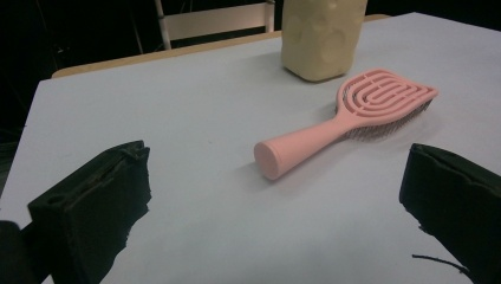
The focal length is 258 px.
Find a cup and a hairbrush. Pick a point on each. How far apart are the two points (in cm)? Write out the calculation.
Cup: pixel (323, 36), depth ~ 30.6 cm
Hairbrush: pixel (353, 116), depth ~ 24.5 cm
Difference across the image ~ 10.3 cm
Depth difference = 30.6 - 24.5 = 6.1 cm
Straight-line distance = sqrt(difference across the image**2 + depth difference**2) = sqrt(10.3**2 + 6.1**2) = 12.0 cm
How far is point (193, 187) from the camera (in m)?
0.21
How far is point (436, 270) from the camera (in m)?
0.16
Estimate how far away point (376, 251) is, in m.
0.17
